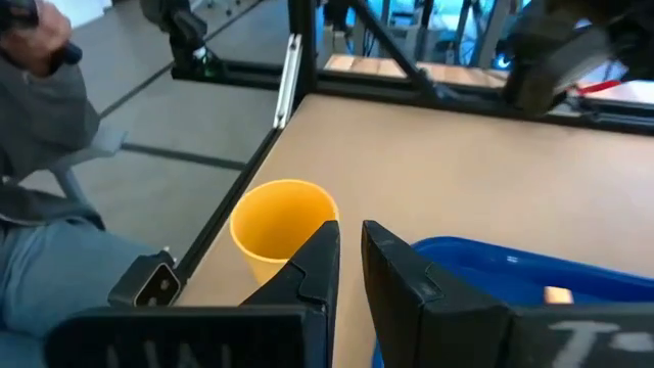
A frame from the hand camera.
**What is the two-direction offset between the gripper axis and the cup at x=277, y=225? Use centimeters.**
left: 5.4cm, then down: 8.2cm

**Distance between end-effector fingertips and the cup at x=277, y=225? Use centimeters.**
19.2cm

